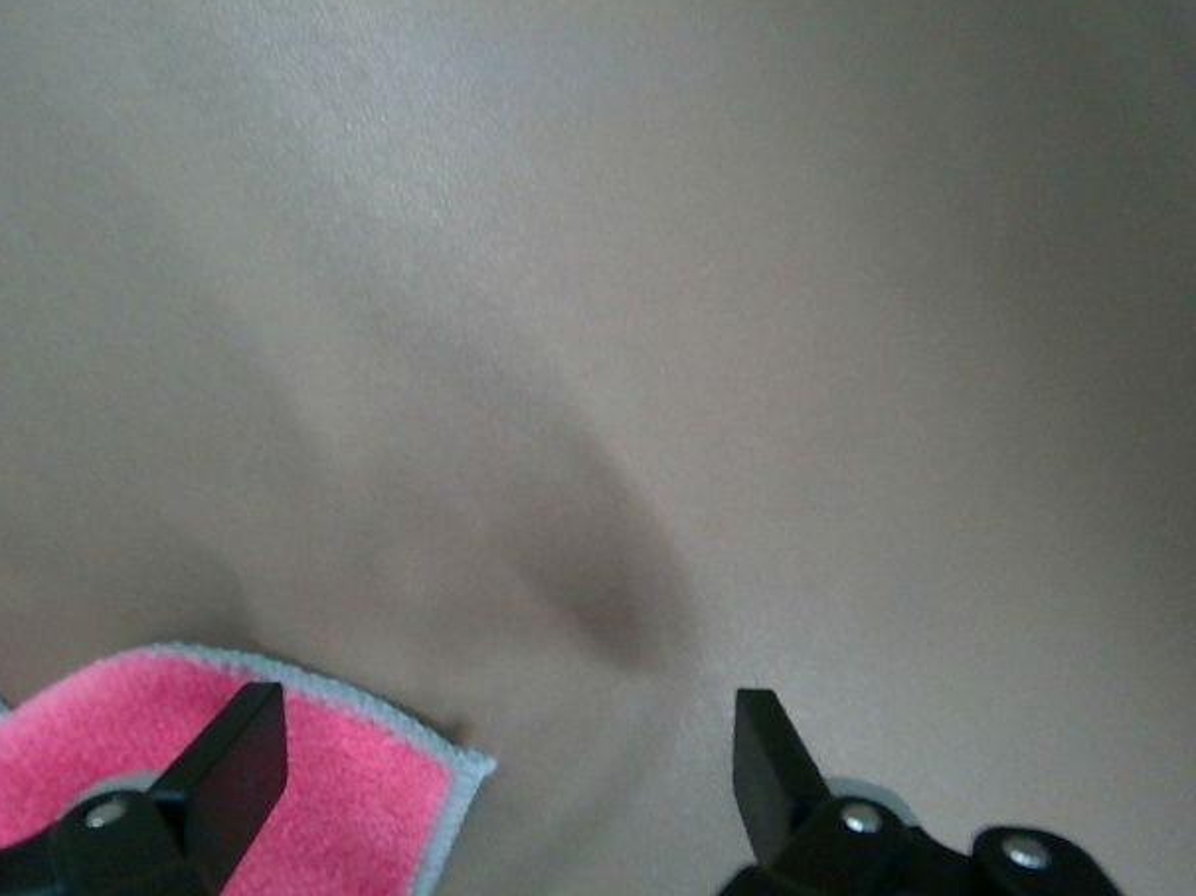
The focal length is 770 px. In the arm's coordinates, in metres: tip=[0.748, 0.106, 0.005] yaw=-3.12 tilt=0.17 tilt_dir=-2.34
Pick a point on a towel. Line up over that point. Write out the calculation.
Towel: pixel (368, 815)
Spot straight below the gripper: (515, 688)
Gap right in the picture ≈ -0.033 m
Gap up in the picture ≈ -0.025 m
Picture right, in the arm's axes = (cos(yaw), sin(yaw)) = (cos(-3.12), sin(-3.12)) = (-1.000, -0.022)
Picture up, in the arm's axes = (-sin(yaw), cos(yaw)) = (0.022, -1.000)
Move = gap right × picture right + gap up × picture up = -0.033 × (-1.000, -0.022) + (-0.025) × (0.022, -1.000) = (0.032, 0.026) m
Target = tip + move = (0.748, 0.106) + (0.032, 0.026) = (0.780, 0.132) m
Distance to move = √(0.032² + 0.026²) = 0.041 m
Lined up before moving (within 0.02 m)? 0.041 ≥ 0.02, so no
